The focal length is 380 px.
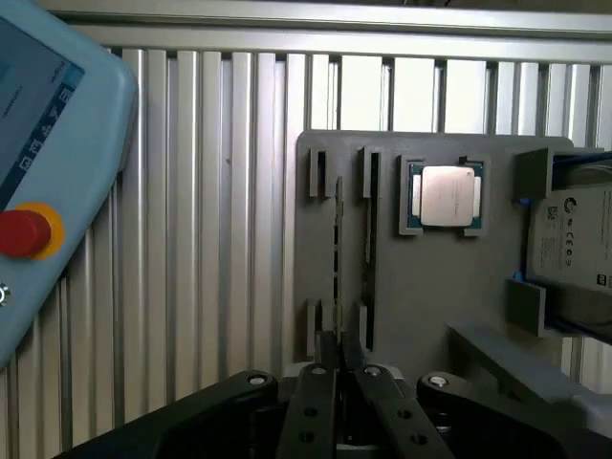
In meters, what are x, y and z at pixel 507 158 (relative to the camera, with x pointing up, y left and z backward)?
(0.056, -0.150, -0.278)

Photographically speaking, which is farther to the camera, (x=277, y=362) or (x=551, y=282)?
(x=277, y=362)

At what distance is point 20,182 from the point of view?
0.24 meters

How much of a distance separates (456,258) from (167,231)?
218mm

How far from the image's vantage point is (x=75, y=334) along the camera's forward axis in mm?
282

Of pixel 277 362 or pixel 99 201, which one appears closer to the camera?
pixel 99 201

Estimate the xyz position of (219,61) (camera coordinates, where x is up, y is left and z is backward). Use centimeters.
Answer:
(12.8, 6.4, -27.8)

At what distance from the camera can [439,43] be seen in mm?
281

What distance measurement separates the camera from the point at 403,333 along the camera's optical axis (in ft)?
0.93

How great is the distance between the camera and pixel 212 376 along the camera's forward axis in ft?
0.94

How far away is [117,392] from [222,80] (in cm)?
25.0

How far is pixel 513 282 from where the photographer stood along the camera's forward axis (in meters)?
0.28

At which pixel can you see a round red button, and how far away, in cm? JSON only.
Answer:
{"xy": [23, 232], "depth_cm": 22.3}

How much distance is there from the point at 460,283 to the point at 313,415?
226mm

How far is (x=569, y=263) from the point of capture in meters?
0.23

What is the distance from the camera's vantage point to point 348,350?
12.8 centimetres

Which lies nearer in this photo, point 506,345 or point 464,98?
point 506,345

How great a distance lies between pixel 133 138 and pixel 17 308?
0.14 m

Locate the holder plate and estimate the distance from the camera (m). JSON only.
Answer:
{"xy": [421, 287], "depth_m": 0.281}
